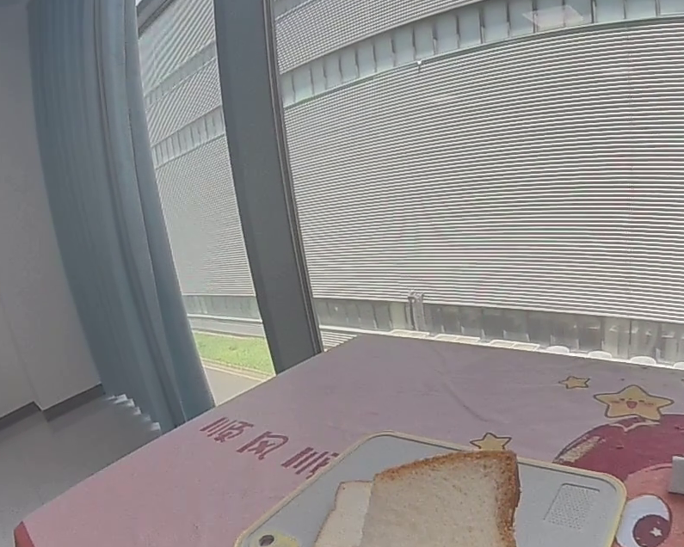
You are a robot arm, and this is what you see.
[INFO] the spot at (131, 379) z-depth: 2.33 m
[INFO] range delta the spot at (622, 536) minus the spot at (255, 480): -0.18 m
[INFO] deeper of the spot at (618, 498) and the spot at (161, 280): the spot at (161, 280)
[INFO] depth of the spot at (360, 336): 0.80 m
